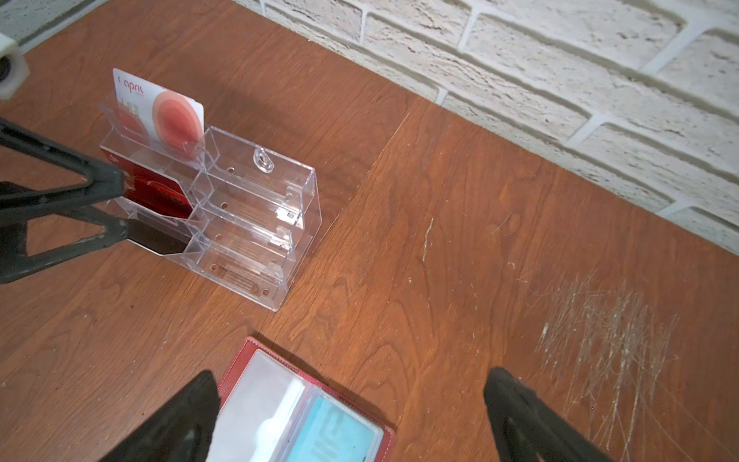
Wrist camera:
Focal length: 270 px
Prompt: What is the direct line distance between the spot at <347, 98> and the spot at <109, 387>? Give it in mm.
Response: Close to 403mm.

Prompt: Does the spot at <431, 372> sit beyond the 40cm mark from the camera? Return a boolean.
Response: False

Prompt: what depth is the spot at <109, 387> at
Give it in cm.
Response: The spot at <109, 387> sits about 23.1cm away.

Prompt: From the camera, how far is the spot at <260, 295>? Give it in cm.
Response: Around 27.3cm.

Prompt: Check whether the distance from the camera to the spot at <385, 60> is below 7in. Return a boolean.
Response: False

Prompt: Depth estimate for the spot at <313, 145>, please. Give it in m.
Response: Its depth is about 0.351m.

